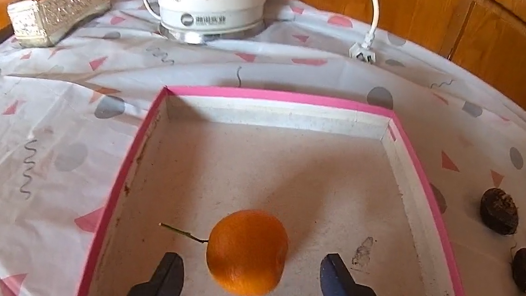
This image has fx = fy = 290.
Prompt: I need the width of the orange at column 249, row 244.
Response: approximately 0.035 metres

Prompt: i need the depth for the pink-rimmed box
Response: approximately 0.197 metres

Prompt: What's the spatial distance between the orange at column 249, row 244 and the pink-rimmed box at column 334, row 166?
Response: approximately 0.108 metres

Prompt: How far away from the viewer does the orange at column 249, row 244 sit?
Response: approximately 0.115 metres

